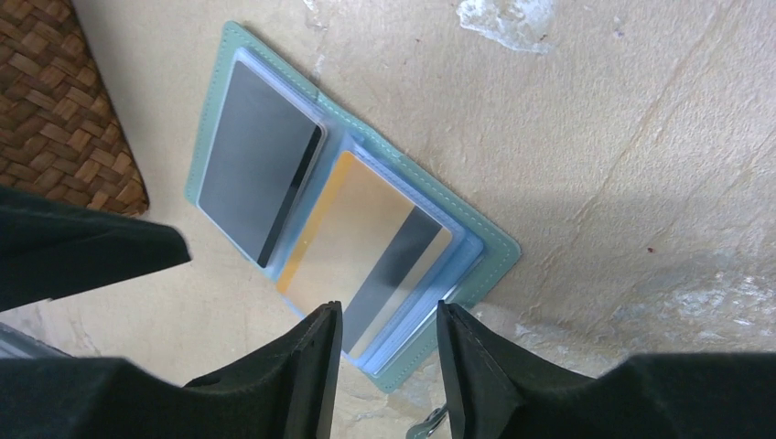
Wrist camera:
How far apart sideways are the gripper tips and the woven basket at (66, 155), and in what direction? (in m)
It comes to 0.179 m left.
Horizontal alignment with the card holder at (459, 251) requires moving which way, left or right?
My answer: right.
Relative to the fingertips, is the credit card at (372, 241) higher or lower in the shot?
In the shot, the credit card at (372, 241) appears higher than the fingertips.
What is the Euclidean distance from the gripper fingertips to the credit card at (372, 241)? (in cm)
That's about 3.7 cm.
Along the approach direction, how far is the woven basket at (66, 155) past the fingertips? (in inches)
4.2 in or so.
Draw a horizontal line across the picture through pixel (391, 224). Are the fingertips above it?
No.
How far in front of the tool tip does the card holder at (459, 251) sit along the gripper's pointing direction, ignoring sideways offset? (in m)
Still 0.021 m.
